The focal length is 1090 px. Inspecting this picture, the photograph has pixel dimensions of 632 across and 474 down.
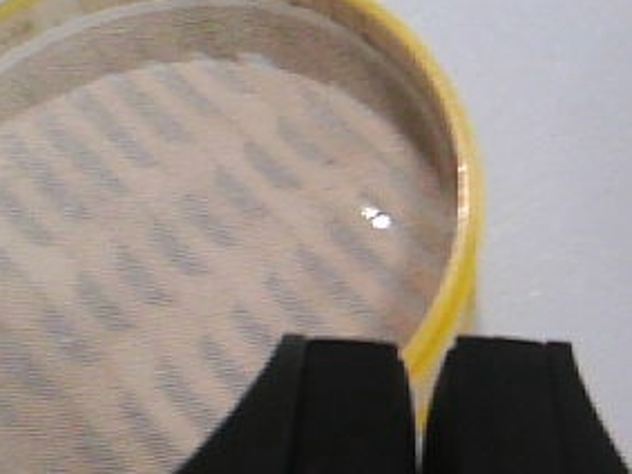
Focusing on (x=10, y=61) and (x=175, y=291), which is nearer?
(x=175, y=291)

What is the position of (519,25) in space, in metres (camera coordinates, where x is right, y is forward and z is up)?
(0.091, 0.480, 0.095)

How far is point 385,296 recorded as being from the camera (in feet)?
1.290

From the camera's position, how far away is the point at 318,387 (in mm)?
105

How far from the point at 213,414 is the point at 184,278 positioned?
0.183 feet

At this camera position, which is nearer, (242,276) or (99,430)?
(99,430)

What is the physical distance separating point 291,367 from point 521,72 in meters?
0.381

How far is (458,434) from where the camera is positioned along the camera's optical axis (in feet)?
0.321

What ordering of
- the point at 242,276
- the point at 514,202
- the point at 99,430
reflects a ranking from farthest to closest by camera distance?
the point at 514,202, the point at 242,276, the point at 99,430

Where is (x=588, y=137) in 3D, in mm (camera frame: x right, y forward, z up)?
(114, 448, 41)

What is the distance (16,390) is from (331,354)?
0.299 m

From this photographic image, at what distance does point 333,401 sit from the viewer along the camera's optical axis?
103mm

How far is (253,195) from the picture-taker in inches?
16.65

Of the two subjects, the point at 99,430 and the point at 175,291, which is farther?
the point at 175,291

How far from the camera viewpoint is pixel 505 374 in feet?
0.353

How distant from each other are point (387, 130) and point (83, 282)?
12.7 cm

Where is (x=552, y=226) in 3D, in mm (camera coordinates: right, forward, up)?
(94, 430, 4)

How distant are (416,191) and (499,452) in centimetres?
31.9

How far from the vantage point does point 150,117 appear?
17.57 inches

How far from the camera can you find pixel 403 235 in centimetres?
40.3

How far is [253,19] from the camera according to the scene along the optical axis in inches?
17.68

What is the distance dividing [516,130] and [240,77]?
117 millimetres

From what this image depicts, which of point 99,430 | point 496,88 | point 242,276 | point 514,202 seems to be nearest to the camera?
point 99,430
